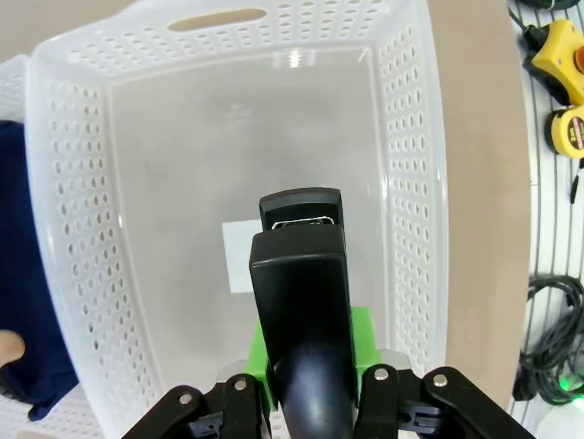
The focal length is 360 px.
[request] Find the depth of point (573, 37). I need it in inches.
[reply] ~11.3 in
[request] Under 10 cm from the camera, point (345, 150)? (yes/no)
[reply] no
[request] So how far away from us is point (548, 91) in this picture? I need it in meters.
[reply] ~0.355 m
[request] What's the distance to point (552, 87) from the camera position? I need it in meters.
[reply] ~0.340 m
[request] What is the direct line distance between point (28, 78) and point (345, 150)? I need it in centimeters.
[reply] ~19.9 cm
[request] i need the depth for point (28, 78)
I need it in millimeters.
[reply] ~151 mm
